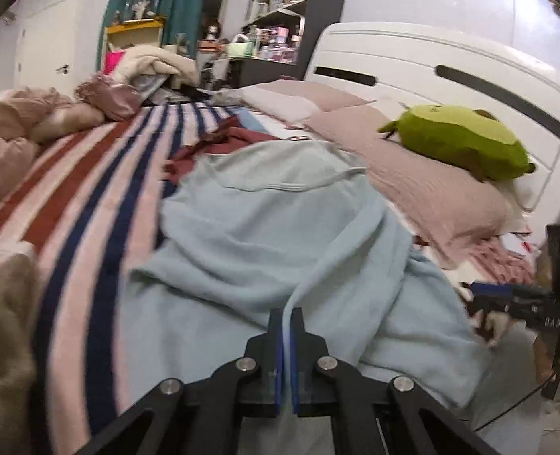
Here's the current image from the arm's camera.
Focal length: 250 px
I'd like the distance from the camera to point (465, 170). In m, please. 0.446
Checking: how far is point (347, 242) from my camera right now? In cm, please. 26.2
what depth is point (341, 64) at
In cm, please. 111.3
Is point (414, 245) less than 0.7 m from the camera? yes
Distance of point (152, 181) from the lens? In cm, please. 40.0
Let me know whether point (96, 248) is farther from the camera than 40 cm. no
